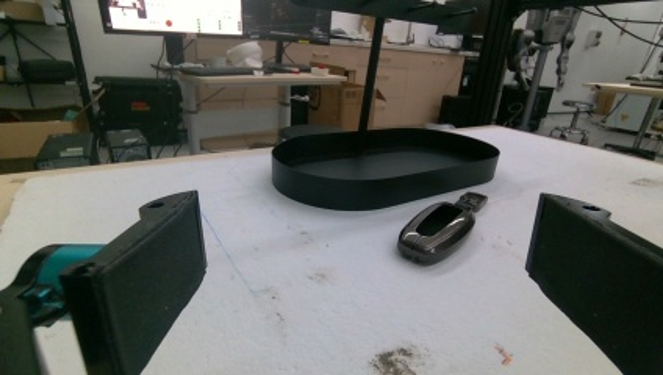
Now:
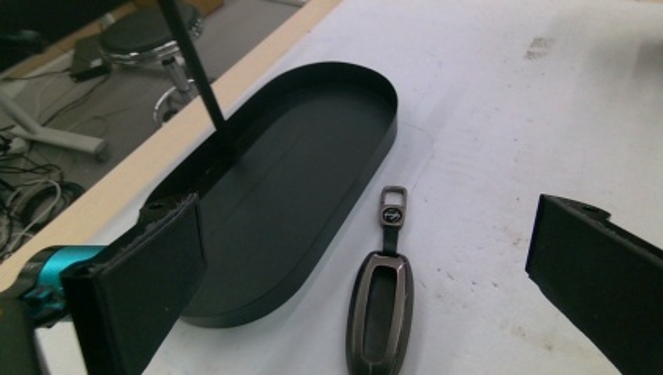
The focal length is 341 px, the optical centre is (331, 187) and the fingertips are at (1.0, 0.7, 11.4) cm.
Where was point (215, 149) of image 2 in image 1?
[349, 144]
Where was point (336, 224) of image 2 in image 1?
[421, 194]
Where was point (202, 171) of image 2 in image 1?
[335, 151]
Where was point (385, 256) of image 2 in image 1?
[454, 207]
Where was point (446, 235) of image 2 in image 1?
[514, 226]
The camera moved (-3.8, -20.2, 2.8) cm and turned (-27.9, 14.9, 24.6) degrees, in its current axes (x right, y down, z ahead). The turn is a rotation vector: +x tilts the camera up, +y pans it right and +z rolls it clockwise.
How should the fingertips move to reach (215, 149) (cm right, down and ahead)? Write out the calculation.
Same point in image 1: (349, 144)
Lens distortion: small
With the camera's turn undone = (349, 144) rotated by (27.9, -14.9, -24.6) degrees = (188, -35)
Parallax in y = -35 - 149 = -184 px
Pixels from centre = -35 - 187 = -222 px
Depth = (focal length * move down - pixels from centre * move ahead) / parallax = (341 * (-20.2) - (-222) * 2.8) / (-184) = (-6888.2 - (-621.6)) / (-184) = -6266.6 / (-184) = 34.1 cm
Right of the camera = (x - centre x) * depth / focal length = (215 - 331) * 34.1 / 341 = -11.6 cm
Down from the camera = (y - centre y) * depth / focal length = (149 - 187) * 34.1 / 341 = -3.8 cm
From the fingertips = (right, down, depth) - fingertips = (-11.6, -3.8, 34.1) - (1.0, 0.7, 11.4) = (-12.6, -4.5, 22.7) cm
Between the fingers? no
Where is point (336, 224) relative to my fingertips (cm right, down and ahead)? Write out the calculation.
Same point in image 1: (421, 194)
Lens distortion: small
With the camera's turn undone = (421, 194) rotated by (27.9, -14.9, -24.6) degrees = (293, -2)
Parallax in y = -2 - 224 = -226 px
Pixels from centre = -2 - 187 = -189 px
Depth = (focal length * move down - pixels from centre * move ahead) / parallax = (341 * (-20.2) - (-189) * 2.8) / (-226) = (-6888.2 - (-529.2)) / (-226) = -6359 / (-226) = 28.1 cm
Right of the camera = (x - centre x) * depth / focal length = (336 - 331) * 28.1 / 341 = 0.4 cm
Down from the camera = (y - centre y) * depth / focal length = (224 - 187) * 28.1 / 341 = 3.0 cm
From the fingertips = (right, down, depth) - fingertips = (0.4, 3.0, 28.1) - (1.0, 0.7, 11.4) = (-0.6, 2.3, 16.7) cm
Between the fingers? no
